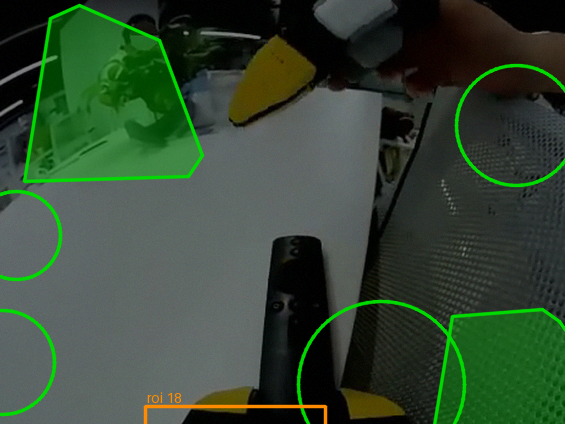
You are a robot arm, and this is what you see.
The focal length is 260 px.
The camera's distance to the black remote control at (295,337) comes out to 11.0 centimetres.
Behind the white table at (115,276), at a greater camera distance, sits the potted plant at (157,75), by 32.0 centimetres.
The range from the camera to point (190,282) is 18.7 centimetres.
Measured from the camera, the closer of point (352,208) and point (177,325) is point (177,325).
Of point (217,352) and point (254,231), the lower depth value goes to point (217,352).
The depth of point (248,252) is 21.1 centimetres.
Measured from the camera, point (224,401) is 7.7 centimetres away.
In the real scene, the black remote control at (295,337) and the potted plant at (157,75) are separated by 65.4 centimetres, point to point.
